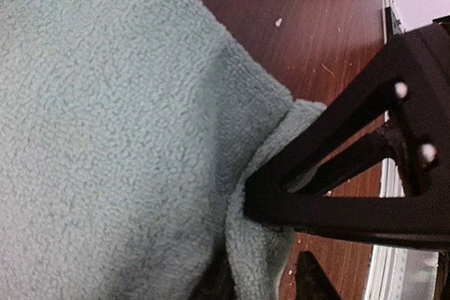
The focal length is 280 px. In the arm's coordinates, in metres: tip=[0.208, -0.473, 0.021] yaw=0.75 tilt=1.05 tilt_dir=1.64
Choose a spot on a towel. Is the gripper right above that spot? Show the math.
Towel: pixel (133, 118)
Going straight down, the gripper lands at: (264, 264)
Offset right in the picture ~ -0.050 m
Offset up in the picture ~ 0.046 m
Picture right, in the arm's axes = (cos(yaw), sin(yaw)) = (cos(0.75), sin(0.75)) = (0.732, 0.682)
Picture up, in the arm's axes = (-sin(yaw), cos(yaw)) = (-0.682, 0.732)
Move = offset right * picture right + offset up * picture up = -0.050 * (0.732, 0.682) + 0.046 * (-0.682, 0.732) = (-0.068, 0.000) m
New position = tip + move = (0.208, -0.473) + (-0.068, 0.000) = (0.140, -0.473) m
Length of the move = sqrt((-0.068)**2 + 0.000**2) = 0.068 m
Lined up (within 0.02 m)? 0.068 >= 0.02, so no
